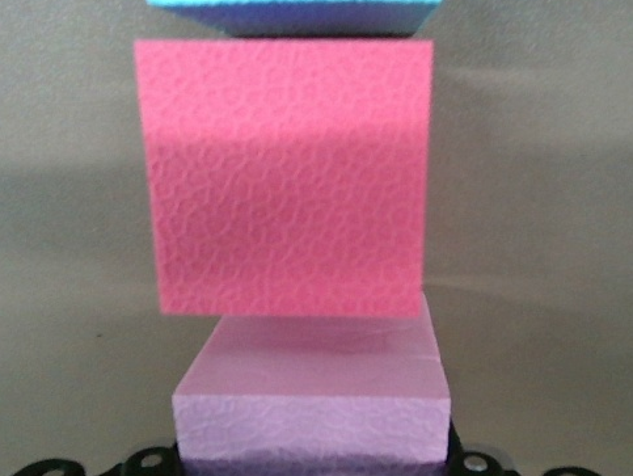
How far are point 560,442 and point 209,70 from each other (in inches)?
6.99

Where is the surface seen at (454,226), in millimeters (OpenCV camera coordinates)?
(45, -4, 164)

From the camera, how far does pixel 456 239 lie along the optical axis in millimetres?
166

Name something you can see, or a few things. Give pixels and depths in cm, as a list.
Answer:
- pale purple block (312,409): 10.7 cm

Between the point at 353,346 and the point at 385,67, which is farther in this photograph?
the point at 353,346

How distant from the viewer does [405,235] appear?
10.3 centimetres

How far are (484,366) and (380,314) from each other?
0.088 meters

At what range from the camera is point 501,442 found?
0.609 ft

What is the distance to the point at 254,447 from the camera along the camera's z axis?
11.0 centimetres

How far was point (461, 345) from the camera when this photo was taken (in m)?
0.176

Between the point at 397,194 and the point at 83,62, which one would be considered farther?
the point at 83,62

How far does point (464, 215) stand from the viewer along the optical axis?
0.163 metres

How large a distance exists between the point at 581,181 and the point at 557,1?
5.5cm

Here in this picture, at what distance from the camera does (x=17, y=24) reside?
16.1 centimetres

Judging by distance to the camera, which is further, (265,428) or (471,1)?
(471,1)

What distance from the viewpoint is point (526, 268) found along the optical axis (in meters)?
0.166

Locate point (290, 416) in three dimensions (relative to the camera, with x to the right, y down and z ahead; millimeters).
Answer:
(-5, 37, 107)

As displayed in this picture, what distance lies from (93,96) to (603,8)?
0.157 m
